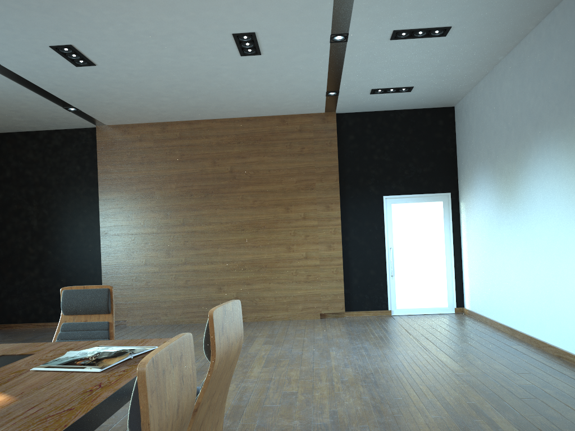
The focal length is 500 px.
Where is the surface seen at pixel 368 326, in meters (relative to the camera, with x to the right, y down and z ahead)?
(1.29, 1.40, 7.89)

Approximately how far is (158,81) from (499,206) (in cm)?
510

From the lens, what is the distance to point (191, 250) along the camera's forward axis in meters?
9.08

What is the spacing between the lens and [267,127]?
903 centimetres

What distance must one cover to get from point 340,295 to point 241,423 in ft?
17.4

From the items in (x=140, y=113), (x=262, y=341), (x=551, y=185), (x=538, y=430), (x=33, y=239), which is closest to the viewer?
(x=538, y=430)

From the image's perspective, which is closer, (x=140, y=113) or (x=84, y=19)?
(x=84, y=19)

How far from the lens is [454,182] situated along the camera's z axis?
29.3 ft

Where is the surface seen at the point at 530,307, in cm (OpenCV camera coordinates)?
(300, 85, 613)

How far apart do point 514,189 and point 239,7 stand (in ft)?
13.5

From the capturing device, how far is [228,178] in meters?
9.06

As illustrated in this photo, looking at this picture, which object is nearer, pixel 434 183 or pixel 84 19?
pixel 84 19

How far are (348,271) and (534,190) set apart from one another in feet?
12.5

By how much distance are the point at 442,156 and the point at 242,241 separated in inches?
154

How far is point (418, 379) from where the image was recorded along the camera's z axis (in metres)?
4.82

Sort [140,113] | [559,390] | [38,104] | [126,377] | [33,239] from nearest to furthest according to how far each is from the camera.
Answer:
[126,377] < [559,390] < [38,104] < [140,113] < [33,239]

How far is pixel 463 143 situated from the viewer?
8526mm

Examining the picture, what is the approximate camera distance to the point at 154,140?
9134 mm

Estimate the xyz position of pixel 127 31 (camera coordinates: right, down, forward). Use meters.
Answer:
(-1.71, -2.22, 5.31)

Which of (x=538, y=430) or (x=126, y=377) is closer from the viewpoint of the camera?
(x=126, y=377)

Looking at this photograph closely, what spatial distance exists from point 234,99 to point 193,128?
1471 millimetres

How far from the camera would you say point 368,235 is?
355 inches

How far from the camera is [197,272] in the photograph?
9.07 m
